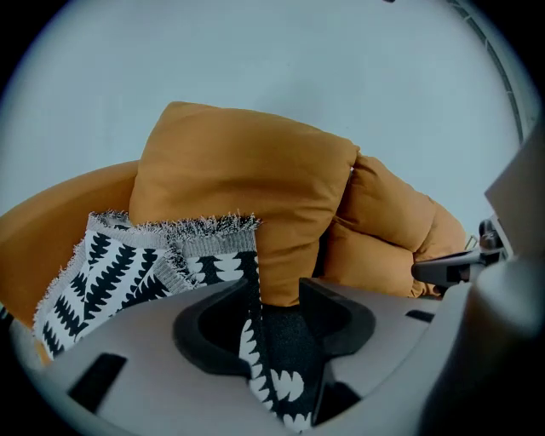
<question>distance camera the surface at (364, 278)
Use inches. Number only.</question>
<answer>9.3</answer>
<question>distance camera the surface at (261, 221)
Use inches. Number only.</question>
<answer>7.8</answer>
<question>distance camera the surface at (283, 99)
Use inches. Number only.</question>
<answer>12.3</answer>
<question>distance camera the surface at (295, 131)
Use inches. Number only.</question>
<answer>8.1</answer>
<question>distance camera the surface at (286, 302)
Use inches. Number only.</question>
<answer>7.8</answer>
